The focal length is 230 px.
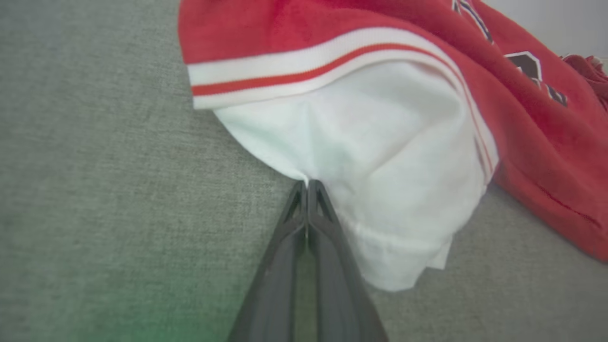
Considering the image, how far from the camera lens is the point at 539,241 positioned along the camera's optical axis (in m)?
0.14

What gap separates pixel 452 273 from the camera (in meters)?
0.11

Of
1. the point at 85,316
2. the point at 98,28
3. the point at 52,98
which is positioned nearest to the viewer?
the point at 85,316

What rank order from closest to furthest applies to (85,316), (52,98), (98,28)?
(85,316)
(52,98)
(98,28)

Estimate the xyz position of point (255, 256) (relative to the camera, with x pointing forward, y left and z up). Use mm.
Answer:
(91, 19, -29)

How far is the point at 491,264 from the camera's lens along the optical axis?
4.77 inches

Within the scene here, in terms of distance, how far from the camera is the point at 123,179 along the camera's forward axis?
0.09 meters

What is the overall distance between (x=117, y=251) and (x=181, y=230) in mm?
22

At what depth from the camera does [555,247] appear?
14.1cm

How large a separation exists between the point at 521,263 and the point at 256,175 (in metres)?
0.16

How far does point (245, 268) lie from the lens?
0.09 metres

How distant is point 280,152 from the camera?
104mm

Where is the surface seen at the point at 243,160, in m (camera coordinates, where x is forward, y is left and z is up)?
(0.104, 0.028, 0.010)

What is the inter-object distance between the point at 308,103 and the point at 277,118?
0.050 ft

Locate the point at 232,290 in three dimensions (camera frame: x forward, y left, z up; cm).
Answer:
(8.5, 2.7, -4.1)

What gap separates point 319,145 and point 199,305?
0.08 meters

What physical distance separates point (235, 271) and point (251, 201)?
0.093 feet

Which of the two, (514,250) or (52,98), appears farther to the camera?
(514,250)

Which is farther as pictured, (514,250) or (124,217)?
(514,250)

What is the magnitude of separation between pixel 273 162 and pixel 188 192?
0.04m

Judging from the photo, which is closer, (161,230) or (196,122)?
(161,230)

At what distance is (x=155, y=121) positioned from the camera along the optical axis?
0.10 m

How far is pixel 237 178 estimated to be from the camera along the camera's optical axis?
10.0 centimetres
